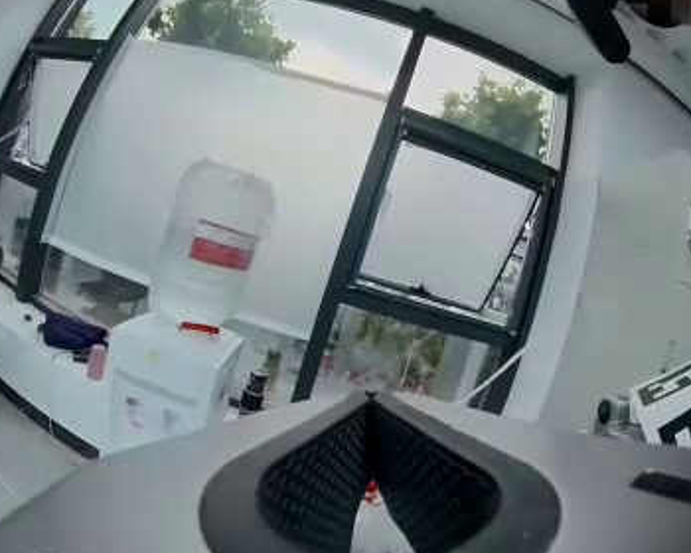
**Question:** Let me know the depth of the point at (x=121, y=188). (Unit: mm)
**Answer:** approx. 1314 mm

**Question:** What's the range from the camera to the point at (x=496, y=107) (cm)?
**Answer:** approx. 134.5 cm

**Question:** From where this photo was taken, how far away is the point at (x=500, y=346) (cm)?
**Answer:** approx. 130.9 cm

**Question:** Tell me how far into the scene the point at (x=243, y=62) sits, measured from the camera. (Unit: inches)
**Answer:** approx. 50.8 in

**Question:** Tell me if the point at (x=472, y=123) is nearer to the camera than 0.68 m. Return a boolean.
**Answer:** false

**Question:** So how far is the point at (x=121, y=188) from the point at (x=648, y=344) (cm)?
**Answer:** approx. 229.7 cm

